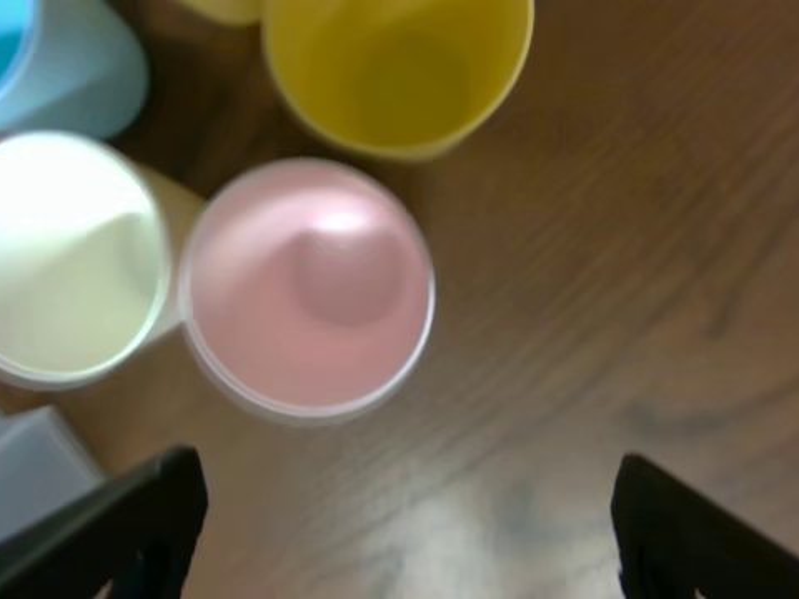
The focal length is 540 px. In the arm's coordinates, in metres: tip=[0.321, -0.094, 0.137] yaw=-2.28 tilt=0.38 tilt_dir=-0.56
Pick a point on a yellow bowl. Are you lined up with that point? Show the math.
Yellow bowl: at (397, 69)
Going straight down, the gripper lands at: (422, 356)
Offset right in the image ≈ -0.012 m
Offset up in the image ≈ 0.124 m
Image right, in the arm's axes = (cos(yaw), sin(yaw)) = (cos(-2.28), sin(-2.28)) = (-0.651, -0.759)
Image up, in the arm's axes = (-sin(yaw), cos(yaw)) = (0.759, -0.651)
Move = offset right × image right + offset up × image up = -0.012 × (-0.651, -0.759) + 0.124 × (0.759, -0.651) = (0.102, -0.072) m
Goal = tip + move = (0.321, -0.094) + (0.102, -0.072) = (0.423, -0.166) m
Distance to move = √(0.102² + (-0.072)²) = 0.125 m
Lined up (within 0.02 m)? 0.125 ≥ 0.02, so no
